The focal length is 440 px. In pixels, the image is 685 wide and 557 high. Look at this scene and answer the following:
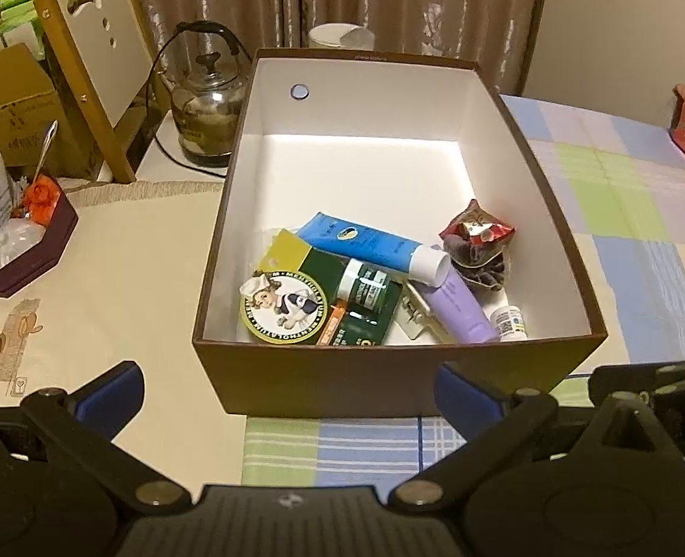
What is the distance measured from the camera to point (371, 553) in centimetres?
5.1

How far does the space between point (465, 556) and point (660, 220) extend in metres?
0.603

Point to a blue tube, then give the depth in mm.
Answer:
[373,251], 350 mm

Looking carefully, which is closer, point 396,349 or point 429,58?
point 396,349

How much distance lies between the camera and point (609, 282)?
0.411 metres

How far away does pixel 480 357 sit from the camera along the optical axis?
0.792 feet

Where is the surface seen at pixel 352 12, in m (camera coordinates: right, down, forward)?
(0.054, -0.891, 1.308)

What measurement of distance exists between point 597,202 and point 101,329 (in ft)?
2.455

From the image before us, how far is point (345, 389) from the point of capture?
0.272m

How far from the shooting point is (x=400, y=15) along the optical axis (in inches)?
52.26

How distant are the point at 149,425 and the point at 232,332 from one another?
1.133 ft

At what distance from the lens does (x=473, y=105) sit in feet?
1.488

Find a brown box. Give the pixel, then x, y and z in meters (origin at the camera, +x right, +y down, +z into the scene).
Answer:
(394, 373), at (0.031, 0.055, 0.252)

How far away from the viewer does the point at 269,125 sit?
49.3 centimetres

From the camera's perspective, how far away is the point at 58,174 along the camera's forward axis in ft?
2.854

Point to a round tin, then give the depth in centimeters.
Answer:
[284,308], 32.9 centimeters

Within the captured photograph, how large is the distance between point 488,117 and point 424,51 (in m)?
1.205

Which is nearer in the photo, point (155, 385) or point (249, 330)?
point (249, 330)

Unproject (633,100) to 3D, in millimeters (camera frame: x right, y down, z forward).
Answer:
(703, -400, 821)

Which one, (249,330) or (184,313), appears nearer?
(249,330)
